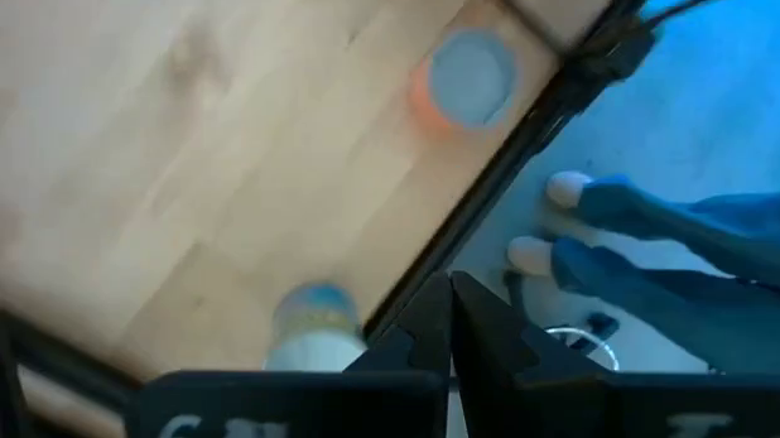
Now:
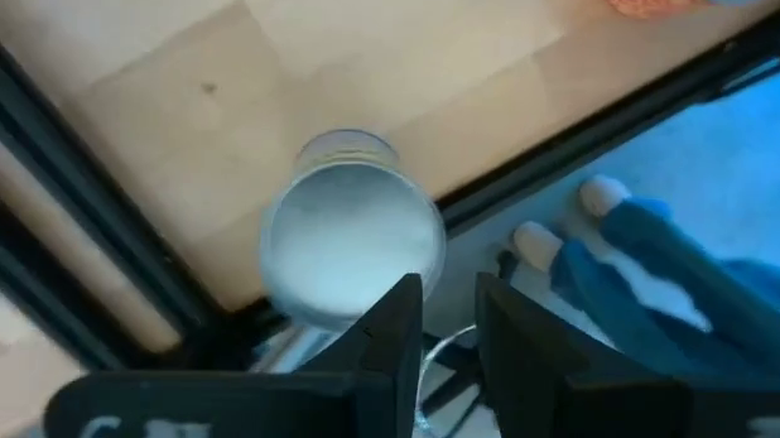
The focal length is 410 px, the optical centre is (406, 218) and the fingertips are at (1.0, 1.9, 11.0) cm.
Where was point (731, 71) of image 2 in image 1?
[540, 130]
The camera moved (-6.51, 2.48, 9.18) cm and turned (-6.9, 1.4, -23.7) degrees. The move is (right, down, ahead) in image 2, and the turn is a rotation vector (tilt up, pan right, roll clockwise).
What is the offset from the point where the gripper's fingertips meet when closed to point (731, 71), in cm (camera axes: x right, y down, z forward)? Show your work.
In image 1: (540, 130)
Lens distortion: small
With the camera's turn undone = (540, 130) rotated by (6.9, -1.4, 23.7) degrees = (567, 140)
Parallax in x = 567 - 731 = -164 px
Pixels from centre = 567 - 406 = 161 px
Depth = (focal length * move right - pixels from centre * move ahead) / parallax = (410 * (-6.51) - 161 * 9.18) / (-164) = (-2669.1 - 1477.98) / (-164) = -4147.08 / (-164) = 25.3 cm
Right of the camera ~ 20.4 cm
Down from the camera ~ -9.2 cm
From the fingertips = (right, down, depth) - fingertips = (20.4, -9.2, 25.3) - (1.0, 1.9, 11.0) = (19.4, -11.1, 14.3) cm
Between the fingers? no
